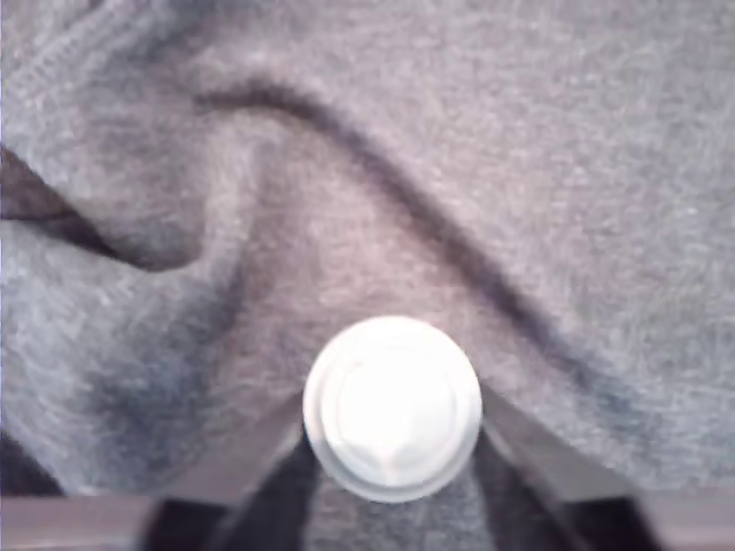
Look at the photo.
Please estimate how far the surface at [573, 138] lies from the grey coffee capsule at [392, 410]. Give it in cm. approx. 10.8 cm
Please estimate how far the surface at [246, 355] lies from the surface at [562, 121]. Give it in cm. approx. 11.6 cm
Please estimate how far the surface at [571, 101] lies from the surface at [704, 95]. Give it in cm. approx. 4.3 cm
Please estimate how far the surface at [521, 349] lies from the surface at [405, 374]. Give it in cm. approx. 6.1 cm
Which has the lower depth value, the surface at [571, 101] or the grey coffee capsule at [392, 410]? the grey coffee capsule at [392, 410]
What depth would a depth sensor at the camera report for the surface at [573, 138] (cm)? approx. 15.8 cm
